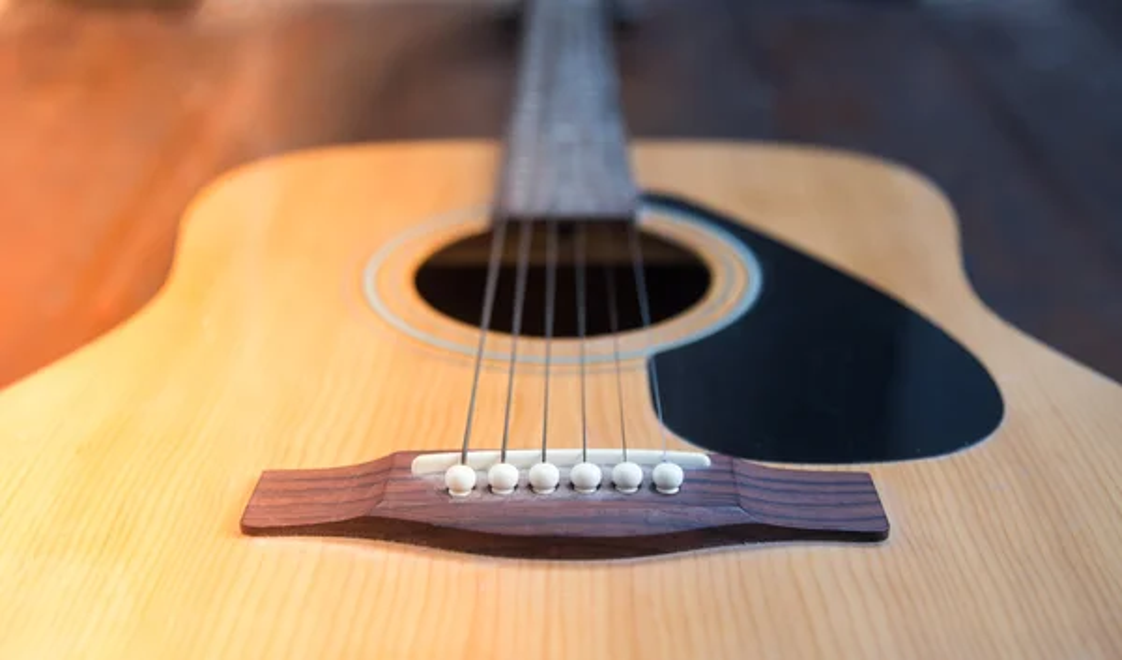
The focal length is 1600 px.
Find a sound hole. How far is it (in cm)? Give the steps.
Pixel: (603, 253)
Edge pixels: (416, 283), (707, 279)
Span in the image = √((707 - 416)² + (283 - 279)²) = 291 px
Actual span ≈ 9.8 cm
Distance = focal length × actual span / span in the image = 1600 × 9.8 / 291 = 53.9 cm
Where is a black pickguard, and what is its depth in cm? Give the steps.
Pixel: (821, 371)
Edge pixels: (657, 356), (1001, 408)
Span in the image = √((1001 - 657)² + (408 - 356)²) = 348 px
Actual span ≈ 9.9 cm
Distance = focal length × actual span / span in the image = 1600 × 9.9 / 348 = 45.5 cm
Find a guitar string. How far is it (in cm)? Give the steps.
Pixel: (485, 324)
Edge pixels: (462, 462), (503, 215)
Span in the image = √((503 - 462)² + (462 - 215)²) = 250 px
Actual span ≈ 8.0 cm
Distance = focal length × actual span / span in the image = 1600 × 8.0 / 250 = 51.2 cm
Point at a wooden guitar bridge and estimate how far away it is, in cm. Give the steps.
Pixel: (567, 513)
Edge pixels: (247, 507), (887, 518)
Span in the image = √((887 - 247)² + (518 - 507)²) = 640 px
Actual span ≈ 15.9 cm
Distance = focal length × actual span / span in the image = 1600 × 15.9 / 640 = 39.8 cm
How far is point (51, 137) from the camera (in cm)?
65.3
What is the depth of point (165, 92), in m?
0.70
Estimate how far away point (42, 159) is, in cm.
63.5
